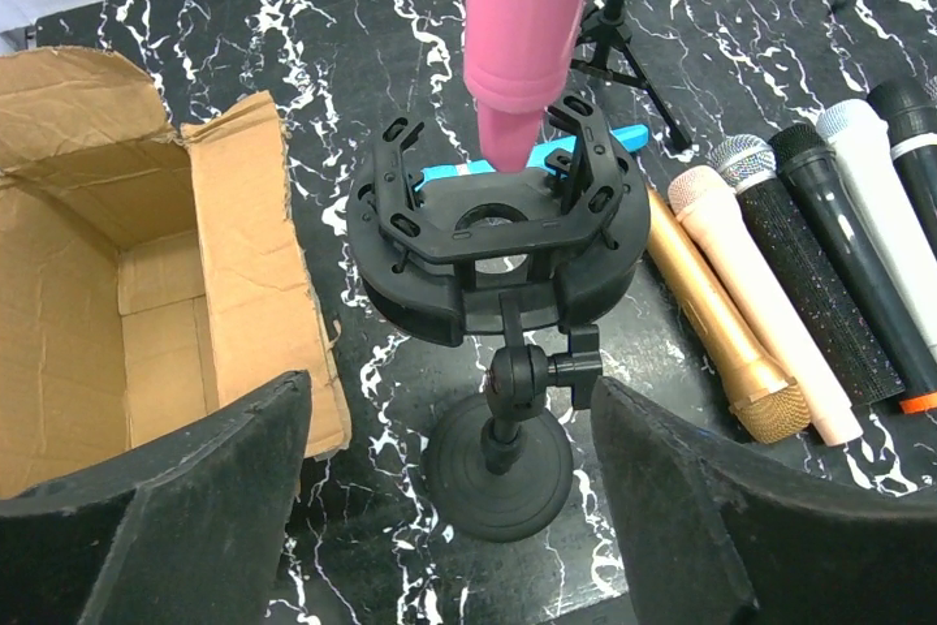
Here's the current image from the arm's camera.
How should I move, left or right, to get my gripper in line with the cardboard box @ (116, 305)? left
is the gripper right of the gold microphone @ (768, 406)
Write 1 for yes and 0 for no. 0
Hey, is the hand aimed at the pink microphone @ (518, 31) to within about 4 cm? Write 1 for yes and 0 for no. 0
